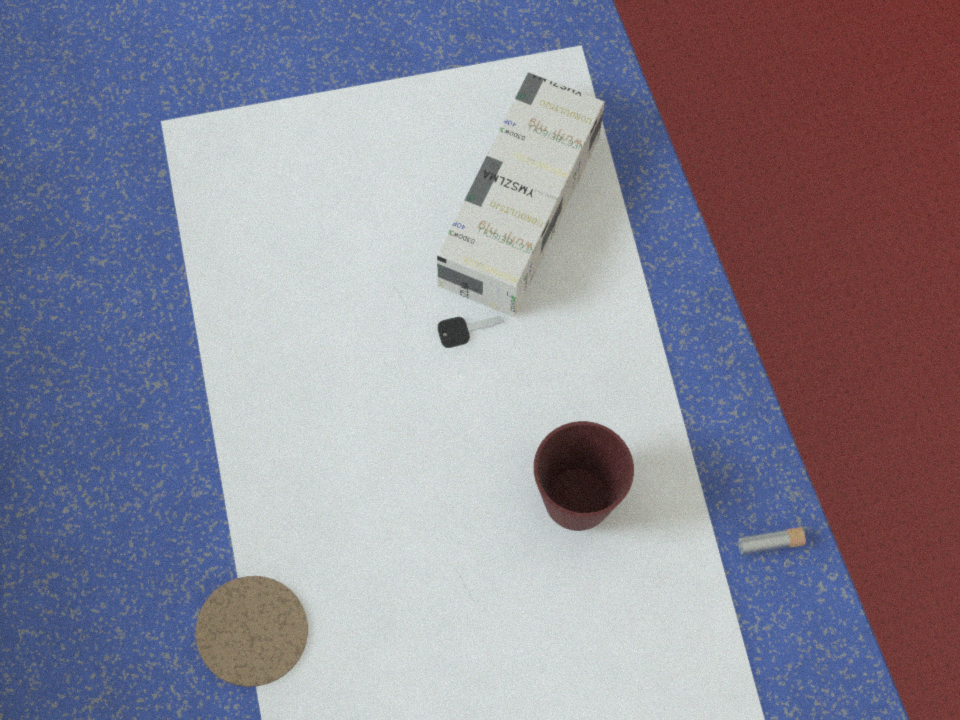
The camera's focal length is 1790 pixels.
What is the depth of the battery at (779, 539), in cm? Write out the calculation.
Actual size: about 5.2 cm
Edge pixels: (738, 546), (804, 535)
Size in pixels = sqrt((804 - 738)^2 + (546 - 535)^2) = 67 px
Distance = focal length * actual size / size in pixels = 1790 * 5.2 / 67 = 138.9 cm
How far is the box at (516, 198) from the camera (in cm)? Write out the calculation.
Actual size: about 19.2 cm
Edge pixels: (470, 298), (569, 88)
Size in pixels = sqrt((569 - 470)^2 + (298 - 88)^2) = 232 px
Distance = focal length * actual size / size in pixels = 1790 * 19.2 / 232 = 148.1 cm
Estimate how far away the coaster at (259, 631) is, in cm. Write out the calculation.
Actual size: about 8.4 cm
Edge pixels: (196, 631), (307, 631)
Size in pixels = 307 - 196 = 111 px
Distance = focal length * actual size / size in pixels = 1790 * 8.4 / 111 = 135.5 cm
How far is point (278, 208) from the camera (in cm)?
149.7
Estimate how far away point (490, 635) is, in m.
1.365
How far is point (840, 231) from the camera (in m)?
2.291
